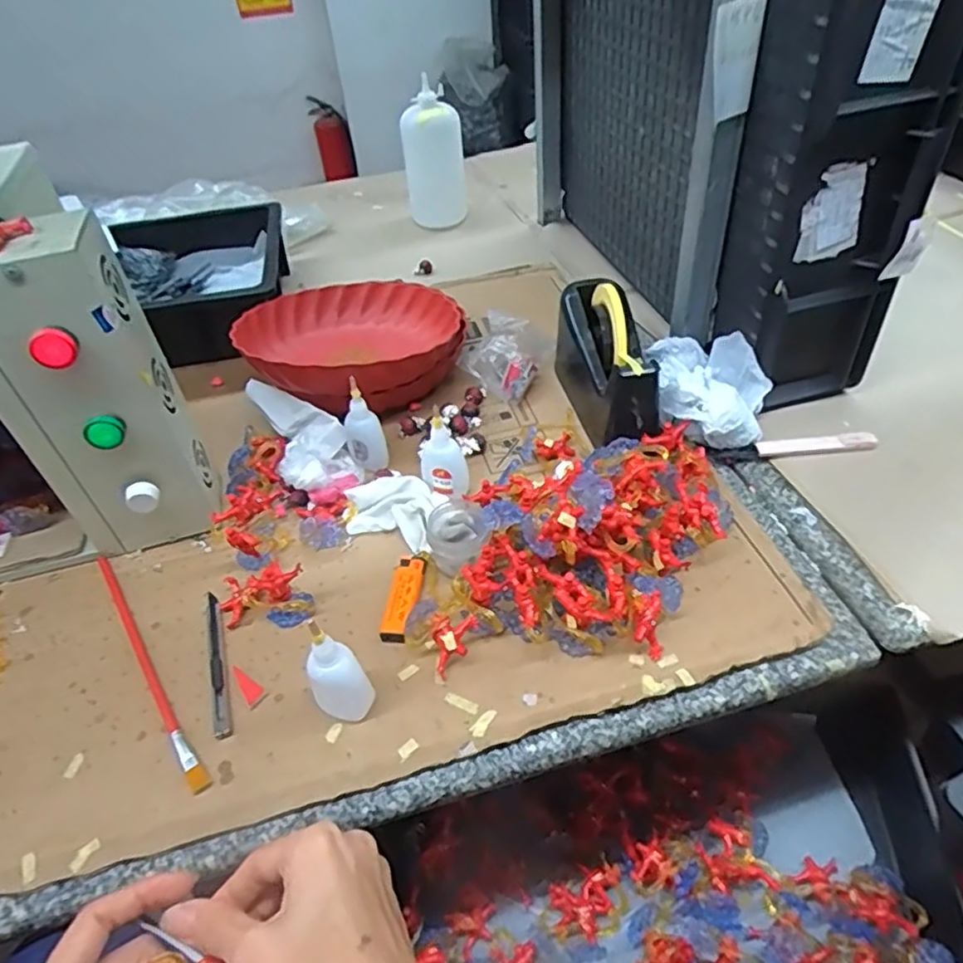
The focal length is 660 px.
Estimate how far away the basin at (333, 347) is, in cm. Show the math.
Edge pixels: (230, 342), (466, 325)
Real span across the view ≈ 27.7 cm
Span in pixels = √((466 - 230)² + (342 - 325)²) = 237 px
Distance from the camera = focal length × real span / span in pixels = 660 × 27.7 / 237 = 77.1 cm
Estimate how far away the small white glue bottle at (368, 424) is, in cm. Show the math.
Edge pixels: (349, 377), (380, 471)
Real span across the view ≈ 9.8 cm
Span in pixels = √((380 - 349)² + (471 - 377)²) = 99 px
Distance from the camera = focal length × real span / span in pixels = 660 × 9.8 / 99 = 65.3 cm
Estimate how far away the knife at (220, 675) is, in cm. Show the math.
Edge pixels: (213, 593), (222, 739)
Real span across the view ≈ 11.8 cm
Span in pixels = √((222 - 213)² + (739 - 593)²) = 146 px
Distance from the camera = focal length × real span / span in pixels = 660 × 11.8 / 146 = 53.3 cm
